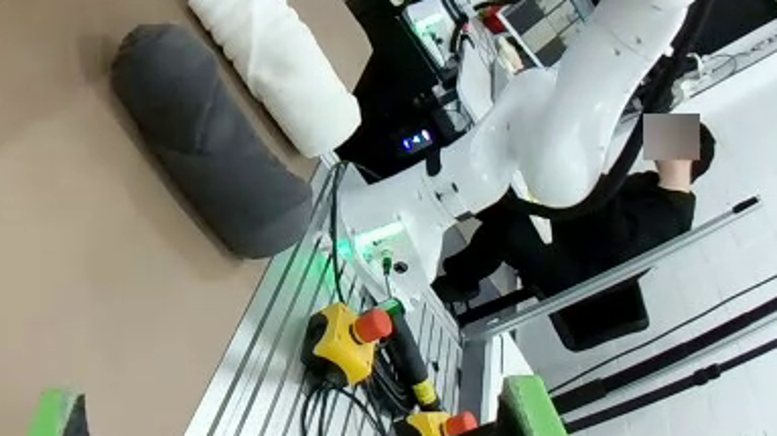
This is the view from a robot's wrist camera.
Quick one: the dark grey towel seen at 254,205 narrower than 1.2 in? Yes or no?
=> no
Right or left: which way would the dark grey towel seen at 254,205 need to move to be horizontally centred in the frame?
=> right
